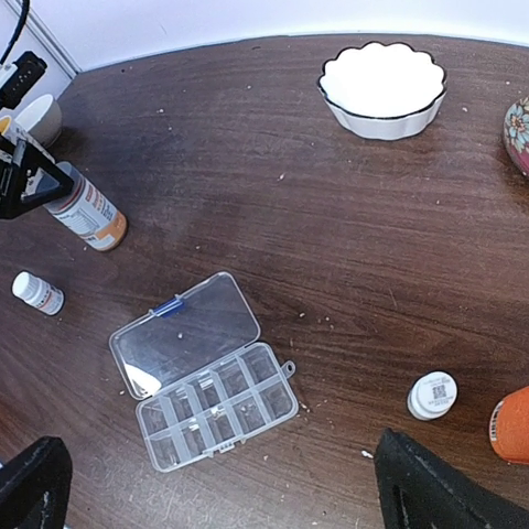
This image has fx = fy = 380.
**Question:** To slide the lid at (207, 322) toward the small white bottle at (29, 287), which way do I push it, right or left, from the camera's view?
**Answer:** Left.

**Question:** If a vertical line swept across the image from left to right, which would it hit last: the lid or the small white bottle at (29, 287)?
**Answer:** The lid.

